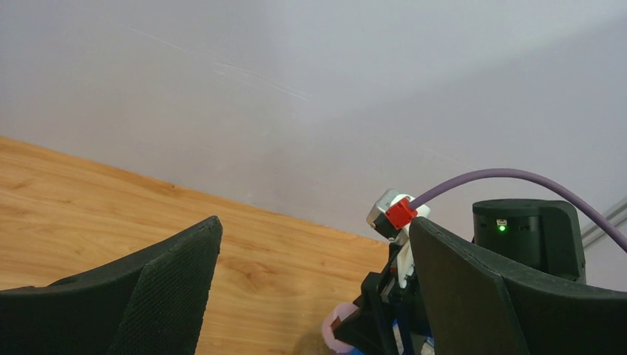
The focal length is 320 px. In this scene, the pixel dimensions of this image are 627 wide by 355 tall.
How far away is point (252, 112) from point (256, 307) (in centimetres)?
28.7

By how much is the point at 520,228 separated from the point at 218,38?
0.405 m

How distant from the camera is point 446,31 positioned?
44.1 centimetres

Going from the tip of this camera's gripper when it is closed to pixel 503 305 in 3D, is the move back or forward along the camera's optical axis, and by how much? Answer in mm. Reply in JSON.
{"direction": "back", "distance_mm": 71}

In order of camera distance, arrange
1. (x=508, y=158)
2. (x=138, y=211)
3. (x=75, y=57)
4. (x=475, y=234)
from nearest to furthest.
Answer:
1. (x=475, y=234)
2. (x=75, y=57)
3. (x=138, y=211)
4. (x=508, y=158)

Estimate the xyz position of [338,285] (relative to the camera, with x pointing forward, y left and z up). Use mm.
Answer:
(551, -33, -181)

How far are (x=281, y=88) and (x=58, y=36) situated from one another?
28.8 cm

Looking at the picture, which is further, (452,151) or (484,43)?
(452,151)

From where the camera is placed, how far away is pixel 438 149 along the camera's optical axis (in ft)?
1.854

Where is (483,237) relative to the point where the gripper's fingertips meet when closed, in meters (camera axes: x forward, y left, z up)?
(0.098, -0.129, -0.026)

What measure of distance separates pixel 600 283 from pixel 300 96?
0.779 metres

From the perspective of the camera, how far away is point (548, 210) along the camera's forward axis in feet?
0.740

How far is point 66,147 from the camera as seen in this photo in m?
0.494

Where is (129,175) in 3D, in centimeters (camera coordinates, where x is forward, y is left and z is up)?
(52.5, 31.4, 0.8)

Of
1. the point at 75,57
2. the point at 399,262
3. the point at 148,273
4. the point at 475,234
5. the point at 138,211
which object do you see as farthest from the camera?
the point at 138,211

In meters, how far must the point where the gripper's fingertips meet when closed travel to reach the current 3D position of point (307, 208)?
0.472

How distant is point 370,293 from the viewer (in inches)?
10.98

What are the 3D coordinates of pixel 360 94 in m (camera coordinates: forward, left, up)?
(0.487, -0.063, 0.132)

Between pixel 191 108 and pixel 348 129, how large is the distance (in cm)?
24.5

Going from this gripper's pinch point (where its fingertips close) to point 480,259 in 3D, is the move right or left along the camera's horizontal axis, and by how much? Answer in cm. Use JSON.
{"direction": "right", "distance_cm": 4.9}

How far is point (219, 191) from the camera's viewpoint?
1.886ft

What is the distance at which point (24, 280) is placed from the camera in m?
0.351

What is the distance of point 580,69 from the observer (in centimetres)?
49.5

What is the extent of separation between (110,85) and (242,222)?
0.941 ft

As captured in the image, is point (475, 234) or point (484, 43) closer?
point (475, 234)

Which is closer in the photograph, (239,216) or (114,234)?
(114,234)

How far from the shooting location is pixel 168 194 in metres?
0.533
